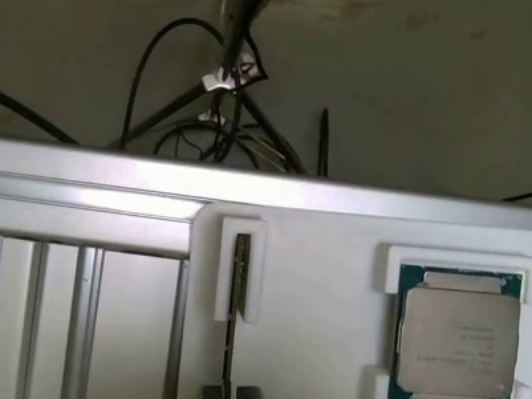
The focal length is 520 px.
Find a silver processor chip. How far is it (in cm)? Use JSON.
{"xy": [457, 346], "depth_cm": 18.6}
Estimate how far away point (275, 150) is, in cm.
101.3
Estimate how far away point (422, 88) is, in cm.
107.3
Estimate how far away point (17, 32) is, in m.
1.065
